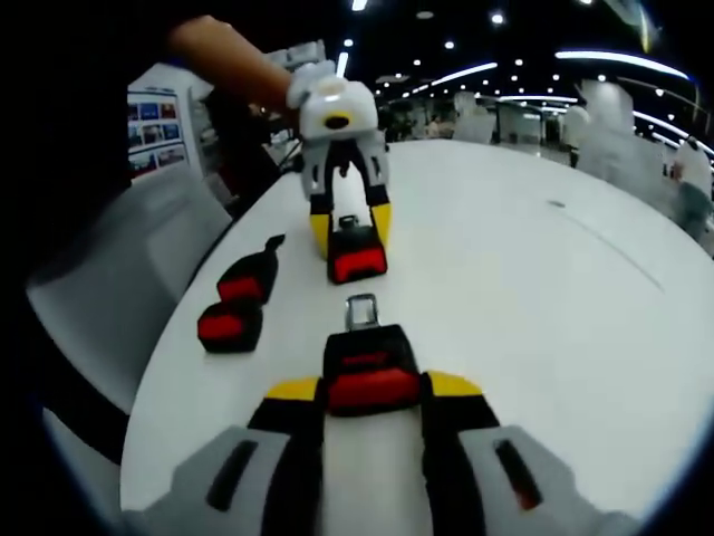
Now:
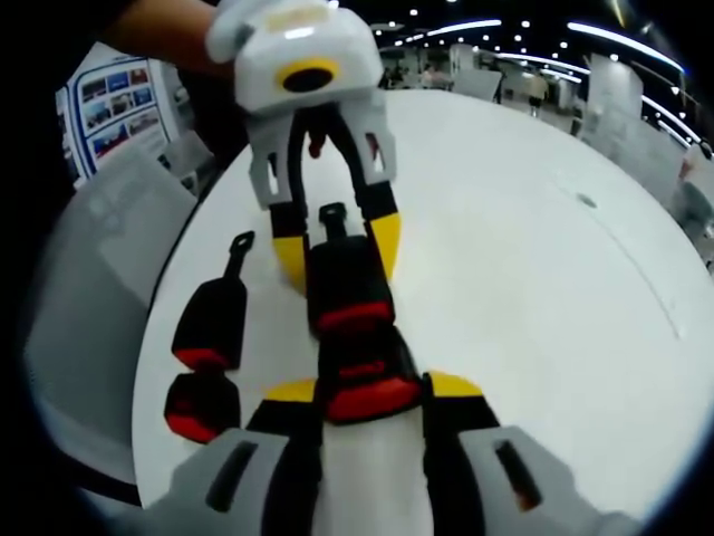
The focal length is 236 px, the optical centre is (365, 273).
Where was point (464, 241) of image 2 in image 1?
[445, 232]
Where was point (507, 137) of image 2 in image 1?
[496, 170]
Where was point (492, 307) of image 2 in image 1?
[464, 265]
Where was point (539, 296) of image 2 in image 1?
[506, 258]
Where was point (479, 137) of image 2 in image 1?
[470, 171]
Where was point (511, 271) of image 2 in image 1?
[482, 246]
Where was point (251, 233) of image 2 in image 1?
[282, 236]
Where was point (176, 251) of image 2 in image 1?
[214, 251]
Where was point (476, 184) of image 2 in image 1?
[460, 201]
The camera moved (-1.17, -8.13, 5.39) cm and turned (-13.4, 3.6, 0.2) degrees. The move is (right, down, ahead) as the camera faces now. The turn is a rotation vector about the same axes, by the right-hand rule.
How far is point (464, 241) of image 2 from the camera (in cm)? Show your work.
Same point in image 1: (445, 232)
Lens distortion: small
Corrected for the turn = (445, 232) rotated by (13.4, -3.6, -0.2) degrees = (434, 173)
Shift in y = 173 − 241 = -68 px
Pixels from centre = 173 − 273 = -100 px
Depth = (focal length × move down − pixels from centre × move ahead) / shift = (236 × (-8.13) − (-100) × 5.39) / (-68) = (-1918.68 − (-539)) / (-68) = -1379.68 / (-68) = 20.3 cm
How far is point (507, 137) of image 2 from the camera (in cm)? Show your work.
Same point in image 1: (496, 170)
Lens distortion: too large to triangulate
Depth by eye ≈ 42.2 cm
